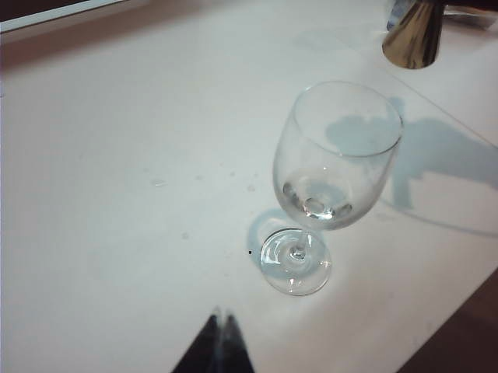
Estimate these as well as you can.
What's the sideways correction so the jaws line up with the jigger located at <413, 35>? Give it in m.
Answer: 0.147 m to the right.
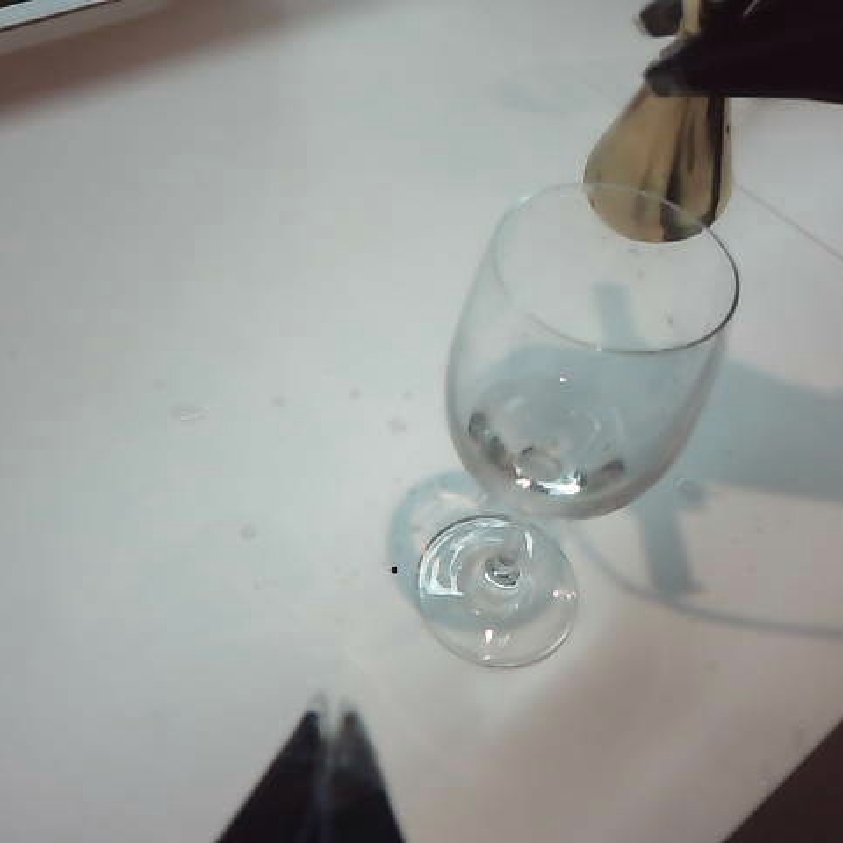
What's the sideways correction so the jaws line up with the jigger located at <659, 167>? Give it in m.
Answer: 0.087 m to the right.
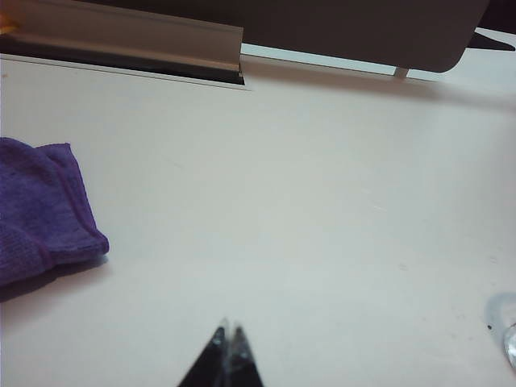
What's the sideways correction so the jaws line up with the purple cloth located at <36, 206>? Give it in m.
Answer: 0.158 m to the left.
